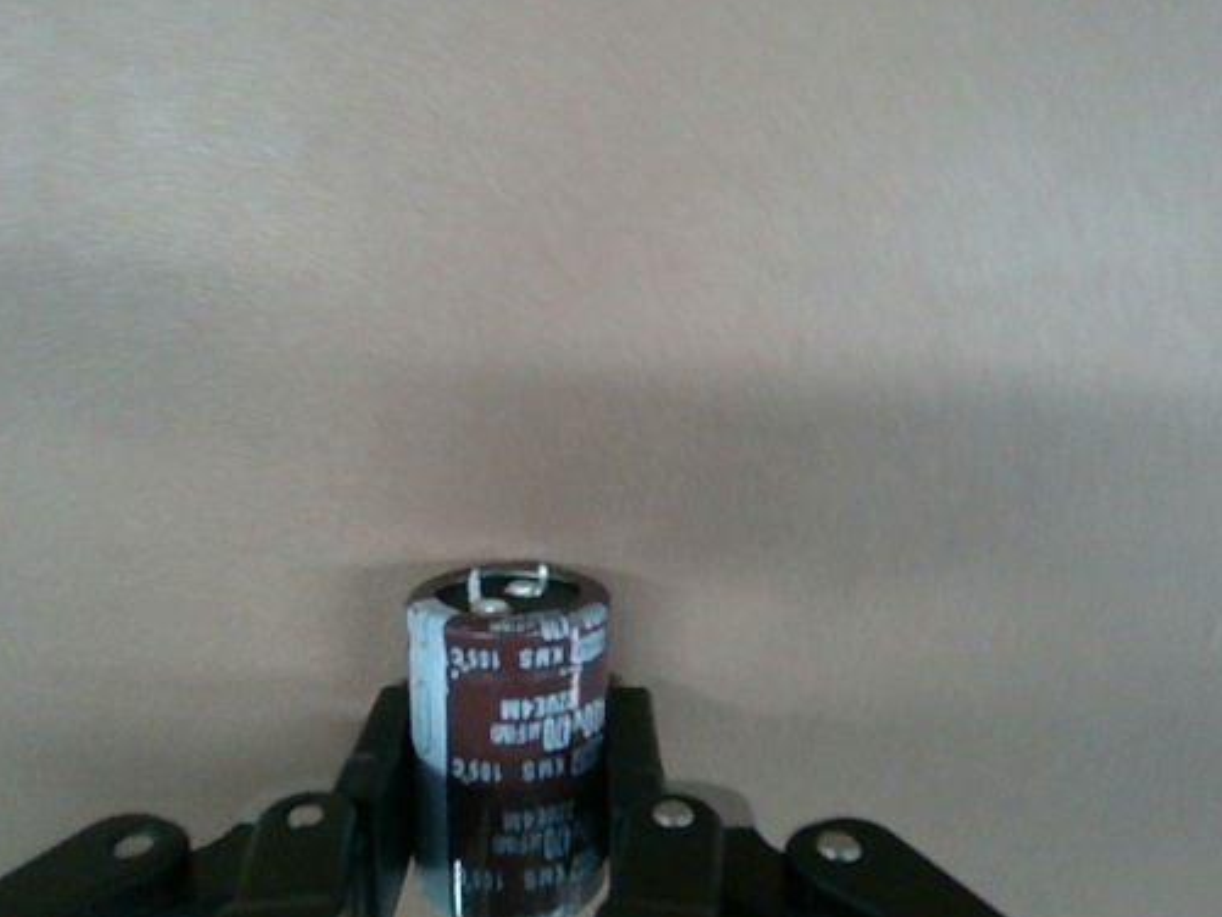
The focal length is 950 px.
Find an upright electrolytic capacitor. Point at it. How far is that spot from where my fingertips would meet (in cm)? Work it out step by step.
Where the fingertips would meet: at (511, 775), depth ~ 16.4 cm
Upright electrolytic capacitor: at (510, 740), depth ~ 12.9 cm
Ahead = object depth - fingertip depth = 12.9 - 16.4 = -3.5 cm
Right of the fingertips ~ 0.2 cm
Down from the fingertips ~ -1.8 cm
Straight-line distance = sqrt(ahead**2 + right**2 + down**2) = sqrt((-3.5)**2 + 0.2**2 + (-1.8)**2) = 3.9 cm
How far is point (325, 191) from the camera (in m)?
0.15
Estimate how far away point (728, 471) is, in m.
0.16
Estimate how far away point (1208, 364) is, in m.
0.16
